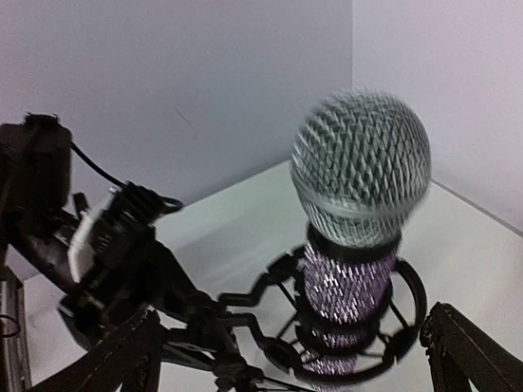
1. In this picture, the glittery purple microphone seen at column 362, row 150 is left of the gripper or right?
Should be right.
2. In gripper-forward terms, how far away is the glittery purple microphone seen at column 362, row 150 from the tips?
Approx. 27 mm.
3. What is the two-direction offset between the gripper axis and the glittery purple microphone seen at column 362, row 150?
It's 21 mm right and 49 mm up in the gripper's frame.
